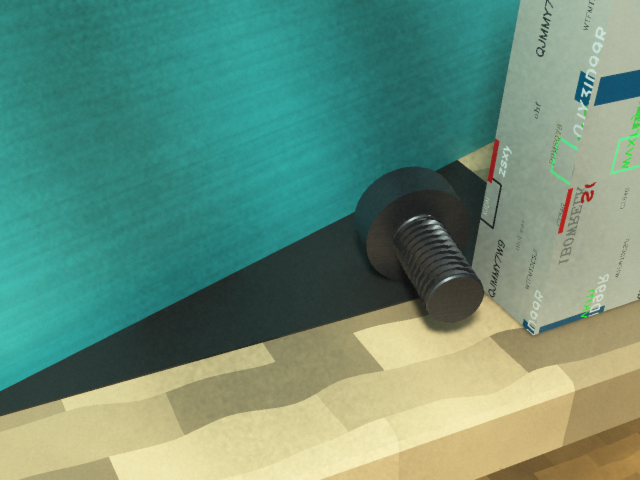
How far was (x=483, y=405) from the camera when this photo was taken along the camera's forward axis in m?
0.284

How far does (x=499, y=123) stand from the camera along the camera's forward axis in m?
0.303

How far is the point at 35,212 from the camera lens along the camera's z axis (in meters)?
0.257

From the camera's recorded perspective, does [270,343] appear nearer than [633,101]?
No

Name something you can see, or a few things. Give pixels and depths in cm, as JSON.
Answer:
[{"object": "bolt", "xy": [420, 239], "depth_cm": 30.8}]

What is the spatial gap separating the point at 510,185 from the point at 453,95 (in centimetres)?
9.5

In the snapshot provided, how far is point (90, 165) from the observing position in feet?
0.867

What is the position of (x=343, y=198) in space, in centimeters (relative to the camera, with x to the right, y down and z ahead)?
(0.9, -1.6, 36.3)

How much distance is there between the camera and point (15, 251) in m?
0.258

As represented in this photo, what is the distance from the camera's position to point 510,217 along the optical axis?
309mm

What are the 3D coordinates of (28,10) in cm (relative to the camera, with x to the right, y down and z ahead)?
(-7.1, -5.6, 22.9)

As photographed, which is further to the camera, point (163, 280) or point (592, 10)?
point (163, 280)

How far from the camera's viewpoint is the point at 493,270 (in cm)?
32.4

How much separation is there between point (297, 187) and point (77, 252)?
93mm

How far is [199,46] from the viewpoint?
0.275 metres

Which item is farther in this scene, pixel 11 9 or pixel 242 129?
pixel 242 129

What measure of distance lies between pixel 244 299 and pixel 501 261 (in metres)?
0.089
